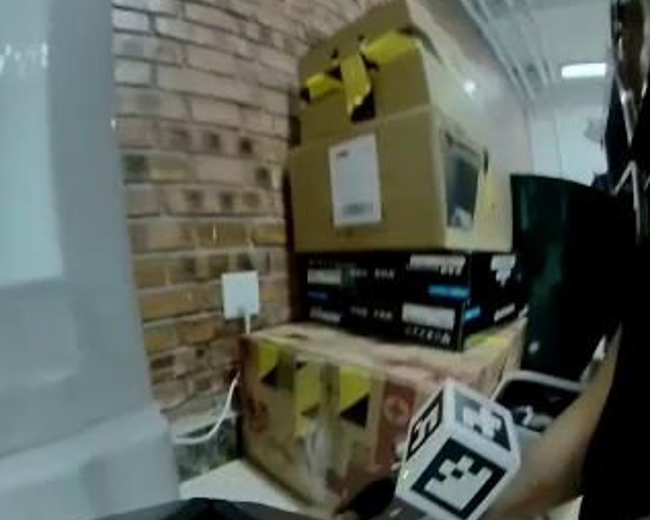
Estimate how far from the lens pixel <167, 512> is.
A) 27.7 centimeters
B) 10.5 centimeters
C) 17.0 centimeters
D) 6.4 centimeters
-> D) 6.4 centimeters
What's the distance from my viewpoint to pixel <201, 320>?
A) 82.5 centimeters
B) 54.1 centimeters
-> B) 54.1 centimeters
I need to know which is nearer the camera, pixel <5, 107> or pixel <384, 78>.
A) pixel <5, 107>
B) pixel <384, 78>
-> A) pixel <5, 107>
Does pixel <345, 179> sit beyond the 40 centimeters mark from the camera?
A) No
B) Yes
-> B) Yes
Depth reading at pixel <288, 232>?
A) 116.7 centimeters
B) 189.6 centimeters
C) 71.8 centimeters
-> C) 71.8 centimeters
Would pixel <52, 375> be more than 20 centimeters from the camera in this shot?
A) Yes
B) No
-> B) No
